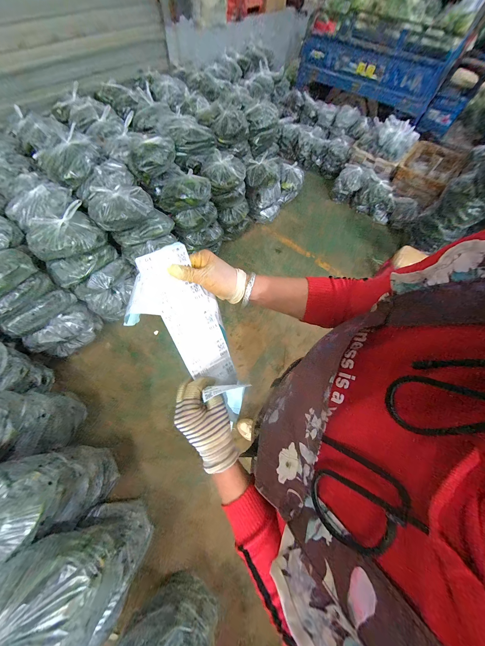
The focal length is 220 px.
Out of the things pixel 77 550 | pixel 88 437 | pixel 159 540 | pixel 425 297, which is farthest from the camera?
pixel 88 437

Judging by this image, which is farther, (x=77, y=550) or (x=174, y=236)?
(x=174, y=236)

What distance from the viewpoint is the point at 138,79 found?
5.480ft

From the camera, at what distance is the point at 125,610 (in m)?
0.901

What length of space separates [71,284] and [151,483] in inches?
44.29

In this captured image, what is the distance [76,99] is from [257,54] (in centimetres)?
152.4

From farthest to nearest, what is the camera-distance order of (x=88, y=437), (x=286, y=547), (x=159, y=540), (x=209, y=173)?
1. (x=209, y=173)
2. (x=88, y=437)
3. (x=159, y=540)
4. (x=286, y=547)

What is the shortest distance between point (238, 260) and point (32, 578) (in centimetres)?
184.2

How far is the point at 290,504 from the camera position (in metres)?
0.204

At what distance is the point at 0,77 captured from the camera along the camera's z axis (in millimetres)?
1348

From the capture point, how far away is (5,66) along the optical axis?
1331 millimetres

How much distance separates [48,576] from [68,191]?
1604 millimetres

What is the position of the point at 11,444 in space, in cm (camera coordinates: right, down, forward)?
(-92.8, 48.9, 86.5)

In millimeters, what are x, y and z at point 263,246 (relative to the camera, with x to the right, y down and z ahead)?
(184, -674, 1893)

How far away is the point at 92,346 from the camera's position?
4.575 ft

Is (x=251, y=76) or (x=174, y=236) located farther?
(x=251, y=76)

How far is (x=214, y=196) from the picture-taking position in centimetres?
146.5

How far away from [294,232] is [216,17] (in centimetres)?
169.7

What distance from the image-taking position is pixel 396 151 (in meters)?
1.774

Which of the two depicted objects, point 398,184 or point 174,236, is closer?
point 174,236

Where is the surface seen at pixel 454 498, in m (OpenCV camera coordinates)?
(0.117, 0.096, 0.118)

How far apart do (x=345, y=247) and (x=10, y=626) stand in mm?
2509

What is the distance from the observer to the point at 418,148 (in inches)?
72.85
